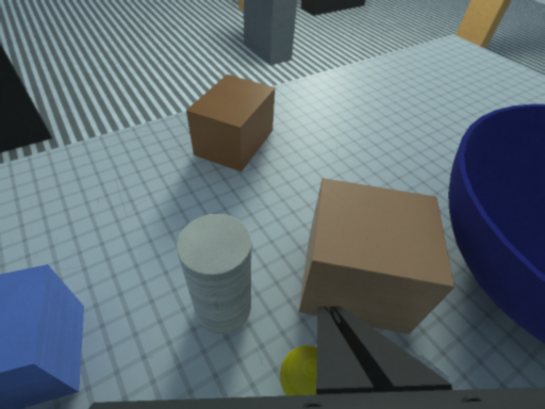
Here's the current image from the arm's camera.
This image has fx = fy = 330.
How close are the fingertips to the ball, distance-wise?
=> 2.9 centimetres
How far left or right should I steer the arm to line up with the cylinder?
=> left: 5.0 centimetres
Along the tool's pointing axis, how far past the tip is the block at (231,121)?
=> 9.0 centimetres
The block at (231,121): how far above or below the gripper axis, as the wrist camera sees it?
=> up: 11.4 centimetres
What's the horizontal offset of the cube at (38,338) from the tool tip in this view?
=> left: 12.5 centimetres
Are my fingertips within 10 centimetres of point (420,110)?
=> nope
